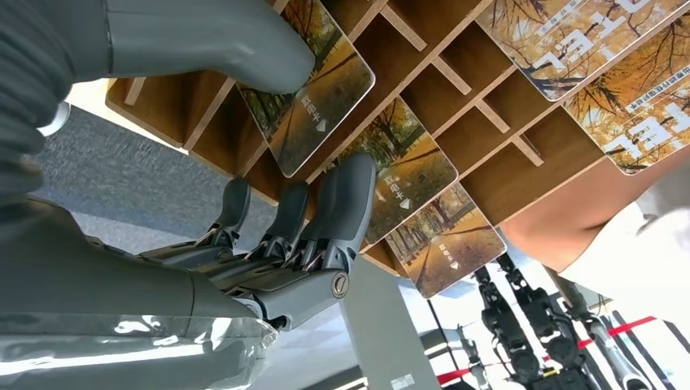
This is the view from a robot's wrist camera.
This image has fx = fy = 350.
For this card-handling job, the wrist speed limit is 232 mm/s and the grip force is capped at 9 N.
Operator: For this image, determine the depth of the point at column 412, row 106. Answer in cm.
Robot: I'd estimate 15 centimetres.
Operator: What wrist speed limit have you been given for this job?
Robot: The wrist speed limit is 232 mm/s.
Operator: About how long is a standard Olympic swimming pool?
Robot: A standard Olympic swimming pool is 50 metres long.
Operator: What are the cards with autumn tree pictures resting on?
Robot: They are resting on a brown wooden unit divided into compartments.
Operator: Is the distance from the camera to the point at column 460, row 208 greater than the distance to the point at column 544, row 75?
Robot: Yes
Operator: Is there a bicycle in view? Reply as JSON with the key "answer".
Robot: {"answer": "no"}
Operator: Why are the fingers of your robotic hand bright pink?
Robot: They aren't bright pink; the fingers are dark grey and black.
